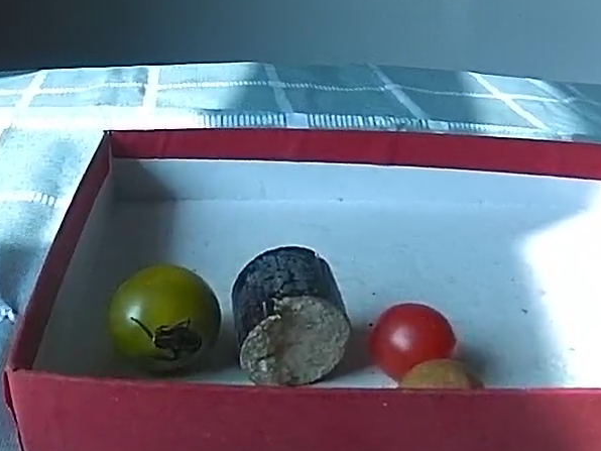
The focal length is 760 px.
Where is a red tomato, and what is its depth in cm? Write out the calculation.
Pixel: (410, 335)
Opposite edges: (370, 353), (447, 321)
Size in the image = √((447 - 370)² + (353 - 321)²) = 83 px
True size ≈ 2.6 cm
Depth = focal length · true size / size in the image = 760 · 2.6 / 83 = 23.8 cm
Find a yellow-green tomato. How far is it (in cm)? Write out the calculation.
Pixel: (163, 317)
Opposite edges: (116, 290), (213, 345)
Size in the image = √((213 - 116)² + (345 - 290)²) = 112 px
True size ≈ 3.4 cm
Depth = focal length · true size / size in the image = 760 · 3.4 / 112 = 23.1 cm
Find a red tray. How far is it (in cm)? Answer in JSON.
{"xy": [516, 235], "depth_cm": 32.5}
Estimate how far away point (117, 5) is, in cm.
111.7
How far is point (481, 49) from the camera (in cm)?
103.8
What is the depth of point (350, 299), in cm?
27.7
